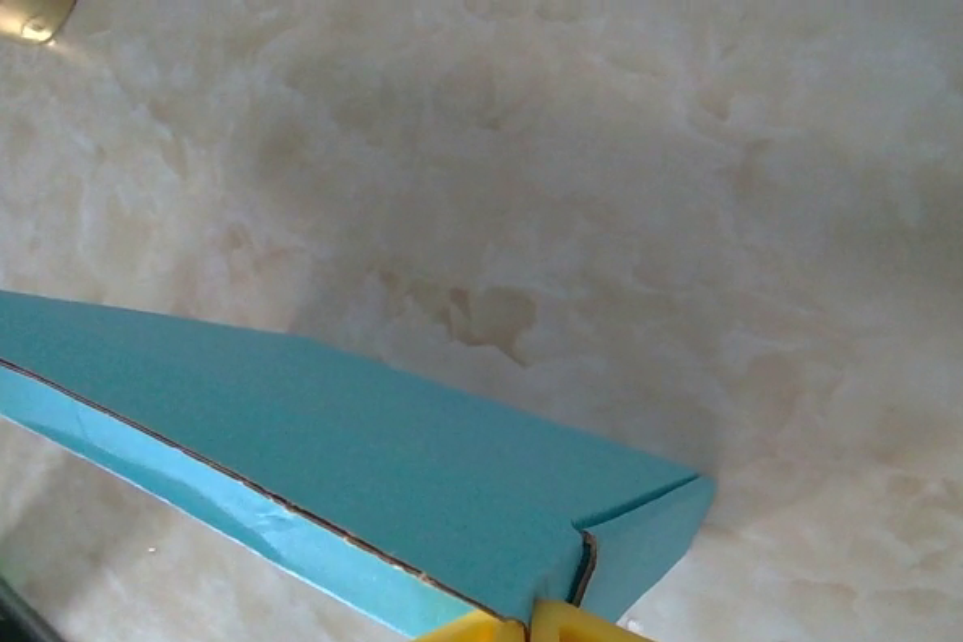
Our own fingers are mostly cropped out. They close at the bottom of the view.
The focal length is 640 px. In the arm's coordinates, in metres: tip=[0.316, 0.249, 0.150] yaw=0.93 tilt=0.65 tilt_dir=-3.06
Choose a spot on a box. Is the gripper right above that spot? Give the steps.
Box: pixel (375, 456)
Spot straight below the gripper: (646, 546)
Offset right in the picture: about -0.043 m
Offset up in the picture: about 0.024 m
Picture right, in the arm's axes = (cos(yaw), sin(yaw)) = (cos(0.93), sin(0.93)) = (0.598, 0.802)
Picture up, in the arm's axes = (-sin(yaw), cos(yaw)) = (-0.802, 0.598)
Move = offset right * picture right + offset up * picture up = -0.043 * (0.598, 0.802) + 0.024 * (-0.802, 0.598) = (-0.045, -0.020) m
Goal = tip + move = (0.316, 0.249) + (-0.045, -0.020) = (0.271, 0.229) m
Distance to move = sqrt((-0.045)^2 + (-0.020)^2) = 0.049 m
Lined up (within 0.02 m)? 0.049 >= 0.02, so no
